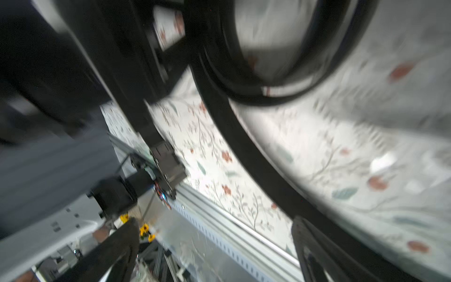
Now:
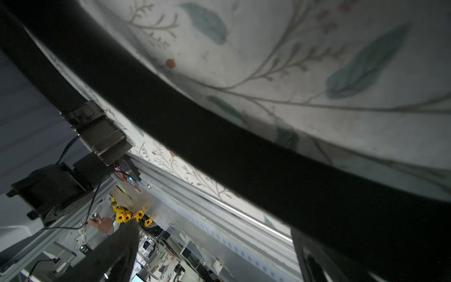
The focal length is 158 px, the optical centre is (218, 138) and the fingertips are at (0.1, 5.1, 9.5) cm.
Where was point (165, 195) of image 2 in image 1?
[197, 216]
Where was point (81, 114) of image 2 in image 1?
[161, 149]
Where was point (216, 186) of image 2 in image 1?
[255, 219]
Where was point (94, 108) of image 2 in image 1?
[168, 146]
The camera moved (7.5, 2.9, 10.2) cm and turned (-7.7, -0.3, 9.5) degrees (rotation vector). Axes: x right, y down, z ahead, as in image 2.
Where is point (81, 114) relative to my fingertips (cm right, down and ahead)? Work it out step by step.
Match in image 1: (161, 149)
Lens distortion: small
With the camera's turn undone = (161, 149) rotated by (7.7, 0.3, -9.5) degrees = (163, 137)
Parallax in x = 163 − 81 = 82 px
Pixels from centre = 163 − 218 = -55 px
Depth = (focal length × move right − pixels from centre × move ahead) / parallax = (158 × 7.5 − (-55) × 10.2) / 82 = (1185 − (-561)) / 82 = 1746 / 82 = 21.3 cm
Right of the camera ≈ -18.5 cm
Down from the camera ≈ -3.0 cm
Offset = (right, down, depth) − fingertips = (-18.5, -3.0, 21.3) − (0.1, 5.1, 9.5) = (-18.6, -8.1, 11.8) cm
Would closing now pinch that exact spot? no
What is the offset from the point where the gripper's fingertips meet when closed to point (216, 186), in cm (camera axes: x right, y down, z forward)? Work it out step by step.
Match in image 1: (255, 219)
Lens distortion: small
With the camera's turn undone = (255, 219) rotated by (7.7, 0.3, -9.5) degrees = (264, 187)
Parallax in x = 264 − 216 = 48 px
Pixels from centre = 264 − 218 = 46 px
Depth = (focal length × move right − pixels from centre × move ahead) / parallax = (158 × 7.5 − 46 × 10.2) / 48 = (1185 − 469.2) / 48 = 715.8 / 48 = 14.9 cm
Right of the camera ≈ -0.2 cm
Down from the camera ≈ 4.2 cm
Offset = (right, down, depth) − fingertips = (-0.2, 4.2, 14.9) − (0.1, 5.1, 9.5) = (-0.3, -0.9, 5.4) cm
Would closing now pinch that exact spot? no
